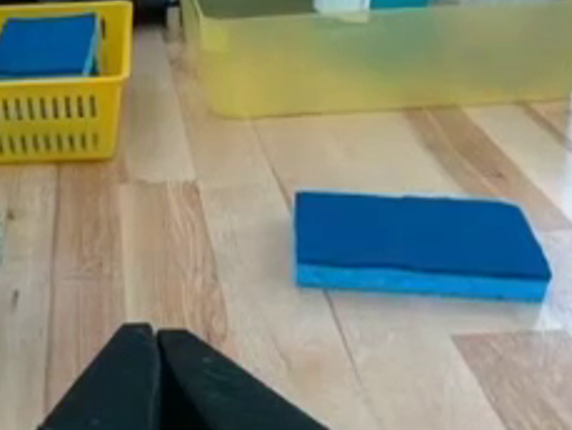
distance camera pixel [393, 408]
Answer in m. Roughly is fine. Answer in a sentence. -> From the viewpoint of this photo, pixel [393, 408] is 0.31 meters away.
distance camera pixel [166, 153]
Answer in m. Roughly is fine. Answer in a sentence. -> From the viewpoint of this photo, pixel [166, 153] is 0.48 meters away.
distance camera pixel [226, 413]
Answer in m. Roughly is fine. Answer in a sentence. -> From the viewpoint of this photo, pixel [226, 413] is 0.08 meters away.
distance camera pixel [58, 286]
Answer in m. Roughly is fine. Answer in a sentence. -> From the viewpoint of this photo, pixel [58, 286] is 0.36 meters away.
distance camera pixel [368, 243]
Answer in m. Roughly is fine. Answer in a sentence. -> From the viewpoint of this photo, pixel [368, 243] is 0.38 meters away.
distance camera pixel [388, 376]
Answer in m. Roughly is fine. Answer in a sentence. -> From the viewpoint of this photo, pixel [388, 376] is 0.33 meters away.
